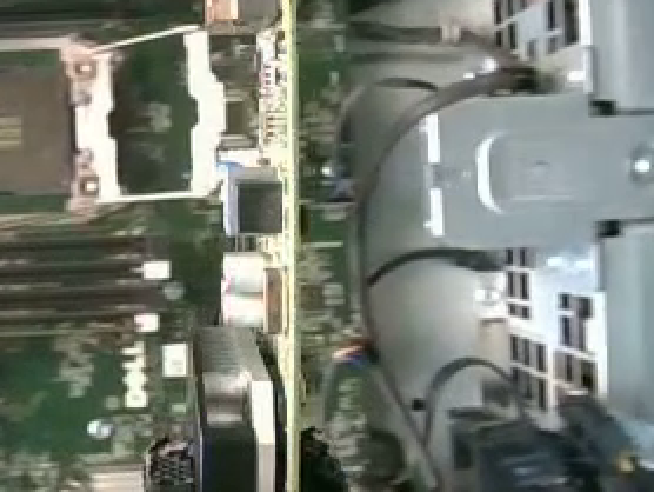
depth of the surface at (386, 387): 375 millimeters
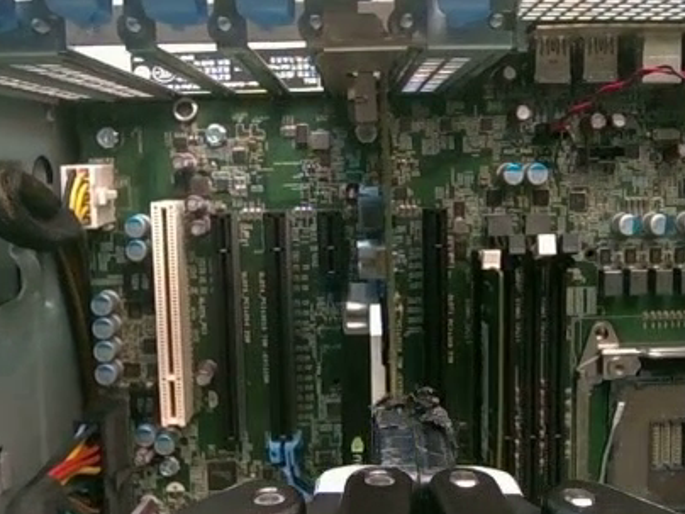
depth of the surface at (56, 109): 254 millimeters
